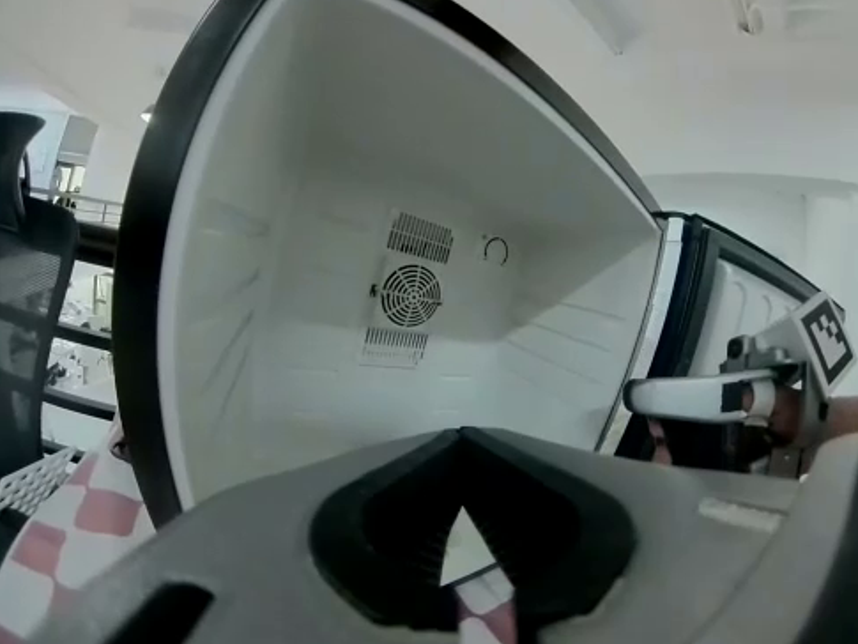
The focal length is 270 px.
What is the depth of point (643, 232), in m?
0.273
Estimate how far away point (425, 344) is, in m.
0.388
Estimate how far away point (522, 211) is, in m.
0.319
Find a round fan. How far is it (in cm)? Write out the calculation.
Position in the image: (407, 296)
Opposite edges: (411, 264), (411, 326)
Size in pixels = 326 - 264 = 62 px
True size ≈ 8.5 cm
Distance = focal length · true size / size in pixels = 270 · 8.5 / 62 = 37.0 cm
